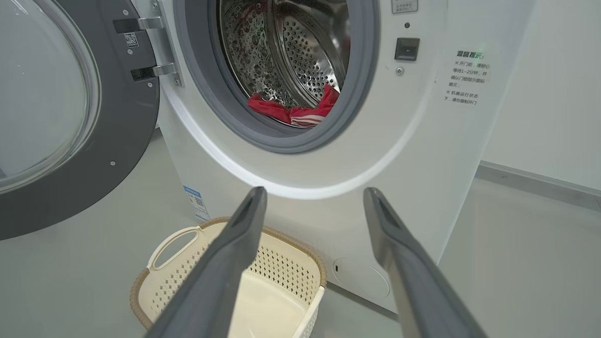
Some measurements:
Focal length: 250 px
(1) how far away is the white wall at (562, 91) from the camera in this shot
A rough figure will do.
Solution: In this image, the depth of the white wall at (562, 91) is roughly 560 mm.
(2) Find how much deeper the door hinge at (162, 45) is than the spot at (475, 4) in this image. A rough figure will do.
Solution: The door hinge at (162, 45) is more remote from the camera than the spot at (475, 4) by 214 mm.
(3) Estimate the depth separation of the spot at (341, 209) relative to the spot at (434, 130). A rough figure will do.
Solution: The depth gap between the spot at (434, 130) and the farther spot at (341, 209) is 119 mm.
(4) depth from camera for the spot at (411, 145)
A rough figure will do.
Solution: The estimated depth of the spot at (411, 145) from the camera is 264 mm.
(5) Estimate, in the real 3D scene, the distance from the white wall at (562, 91) to the door hinge at (162, 45). A rough figure will do.
Solution: Between the white wall at (562, 91) and the door hinge at (162, 45), the distance is 861 mm.
